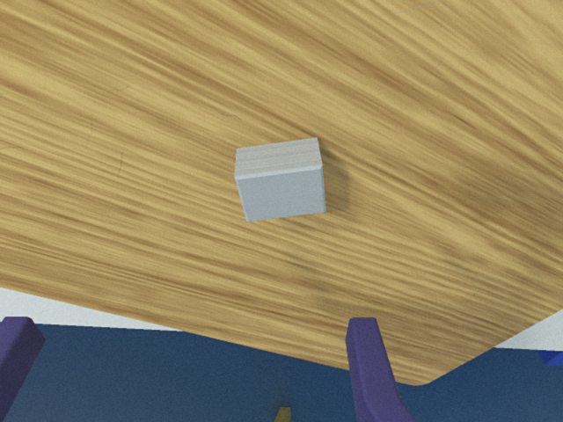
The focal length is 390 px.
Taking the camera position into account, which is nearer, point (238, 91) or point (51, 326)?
point (238, 91)

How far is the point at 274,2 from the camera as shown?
181 millimetres

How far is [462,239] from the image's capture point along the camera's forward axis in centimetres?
29.9

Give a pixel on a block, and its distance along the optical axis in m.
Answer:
[281, 179], 0.214 m

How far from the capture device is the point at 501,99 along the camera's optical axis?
21.9cm

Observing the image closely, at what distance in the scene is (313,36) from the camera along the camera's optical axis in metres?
0.19

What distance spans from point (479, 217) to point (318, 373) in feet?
6.55

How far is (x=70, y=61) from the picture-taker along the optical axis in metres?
0.20

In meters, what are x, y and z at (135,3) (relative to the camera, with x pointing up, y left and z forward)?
(0.095, 0.067, 0.179)

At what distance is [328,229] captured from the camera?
0.29 meters

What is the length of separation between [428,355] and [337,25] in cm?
36.8

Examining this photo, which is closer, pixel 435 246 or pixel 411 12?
pixel 411 12

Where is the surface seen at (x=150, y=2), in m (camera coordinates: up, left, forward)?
(0.095, 0.060, 0.179)

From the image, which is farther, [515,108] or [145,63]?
[515,108]

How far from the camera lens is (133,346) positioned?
1819mm

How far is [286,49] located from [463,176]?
0.471ft

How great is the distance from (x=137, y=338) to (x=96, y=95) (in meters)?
1.77

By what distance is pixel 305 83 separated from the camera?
208 mm
